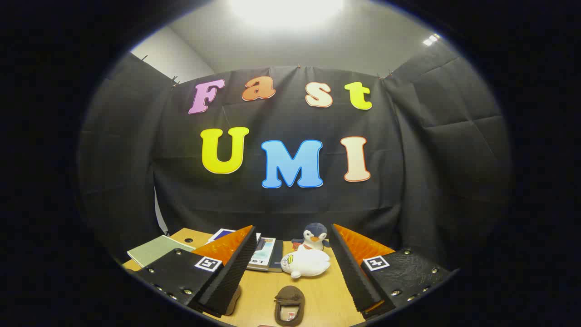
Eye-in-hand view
> Estimate the real-world distance between the blue-grey plush penguin at (314, 236) and the spot at (248, 161). (in inches)
20.7
> Depth of the white plush toy at (305, 264) from the viewer in inches?
15.6
> Along the camera's optical axis, how much farther is the spot at (286, 60) than the blue-grey plush penguin at (314, 236) in inches?
24.8
> Which is farther out, the spot at (380, 149) or the spot at (344, 255)?
spot at (380, 149)
> How far is the spot at (219, 110) from me, looking through this camera in inches?
29.2
> the spot at (248, 161) further than 10 inches from cam
Yes or no?
yes
> Give the depth of the spot at (294, 231) relative to the camera. (in inches)
29.0
